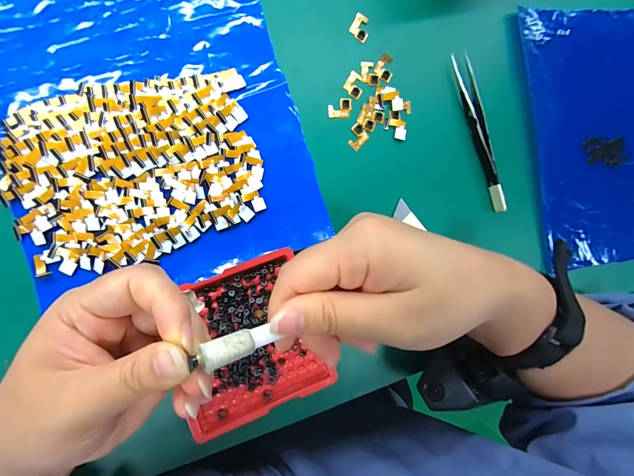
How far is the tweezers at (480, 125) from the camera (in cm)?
24.1
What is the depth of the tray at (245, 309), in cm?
20.7
